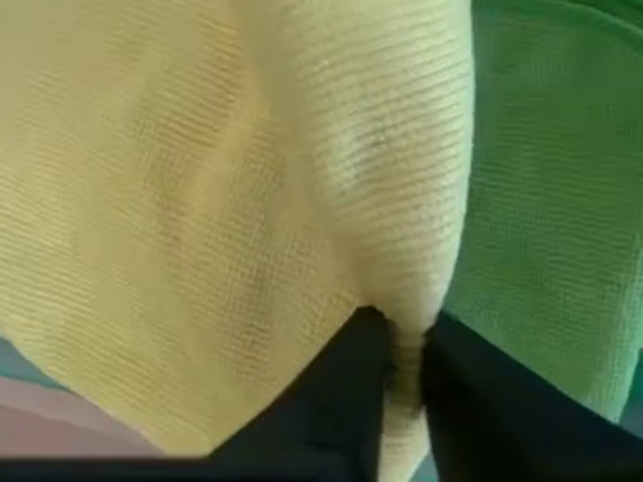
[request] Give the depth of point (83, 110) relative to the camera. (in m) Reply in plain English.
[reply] Maybe 0.146 meters.
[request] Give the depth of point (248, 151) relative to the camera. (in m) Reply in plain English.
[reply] Maybe 0.123 meters.
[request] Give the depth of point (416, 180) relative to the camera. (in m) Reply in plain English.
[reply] Maybe 0.092 meters.
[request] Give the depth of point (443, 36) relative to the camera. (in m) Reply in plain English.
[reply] Maybe 0.089 meters.
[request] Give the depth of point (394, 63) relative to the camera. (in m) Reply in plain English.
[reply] Maybe 0.089 meters.
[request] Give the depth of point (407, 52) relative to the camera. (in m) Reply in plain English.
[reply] Maybe 0.088 meters.
